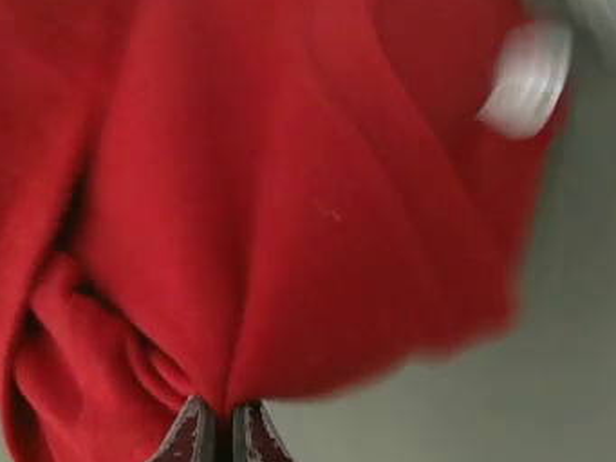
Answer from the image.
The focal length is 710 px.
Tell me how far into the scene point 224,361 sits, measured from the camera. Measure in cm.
Around 14.5 cm.

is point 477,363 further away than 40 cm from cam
No

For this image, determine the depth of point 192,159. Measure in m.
Depth: 0.177 m.

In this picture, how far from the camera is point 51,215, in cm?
Maybe 18.2 cm.

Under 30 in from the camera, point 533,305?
Yes

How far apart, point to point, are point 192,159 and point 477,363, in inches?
approx 7.8 in

